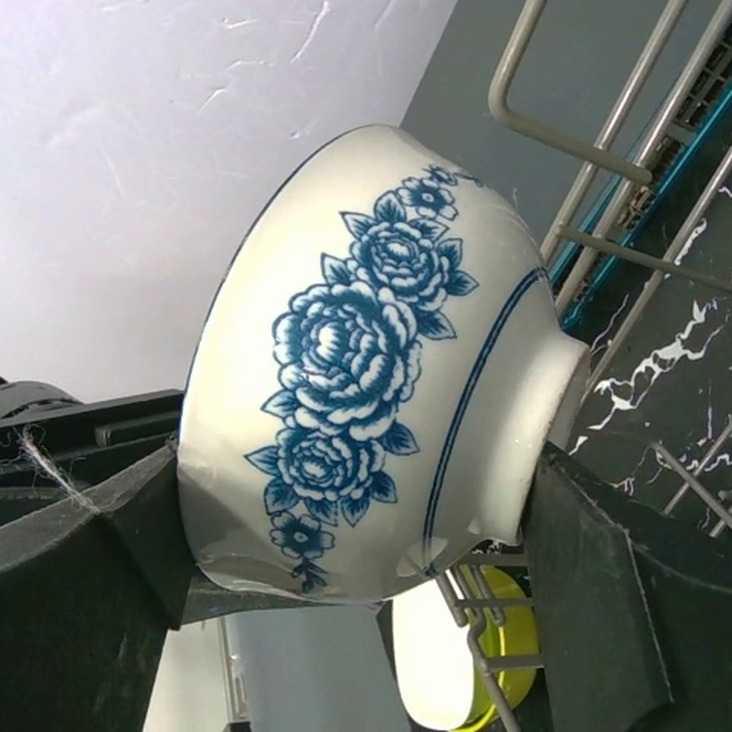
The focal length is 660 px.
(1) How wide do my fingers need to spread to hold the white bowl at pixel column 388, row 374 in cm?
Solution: About 6.8 cm, judging by the image.
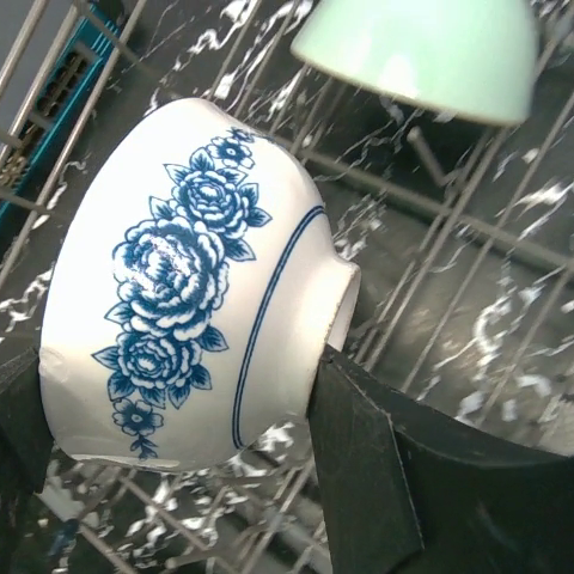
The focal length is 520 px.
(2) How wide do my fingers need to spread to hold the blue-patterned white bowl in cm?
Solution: About 6.9 cm, judging by the image.
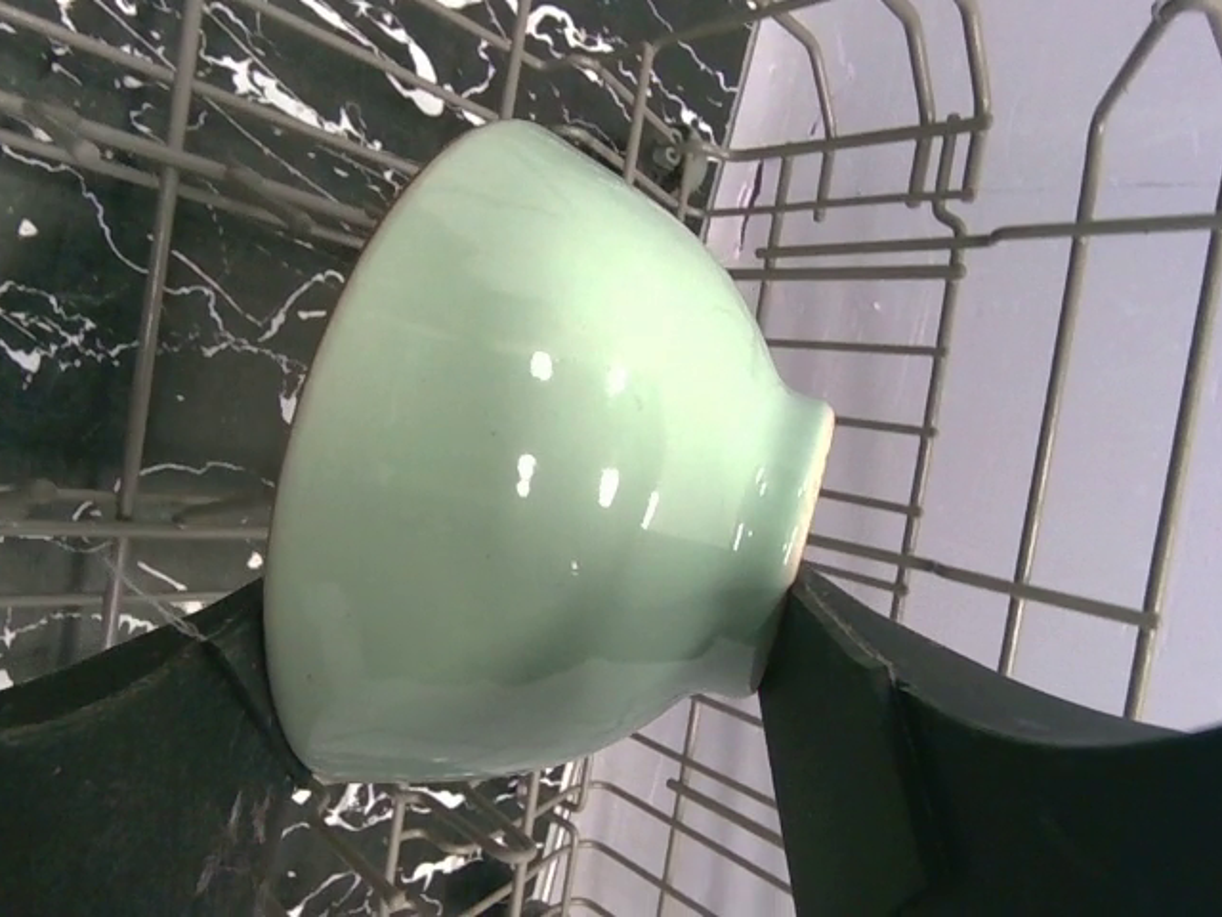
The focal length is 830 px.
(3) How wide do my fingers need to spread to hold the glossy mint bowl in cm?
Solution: About 7.1 cm, judging by the image.
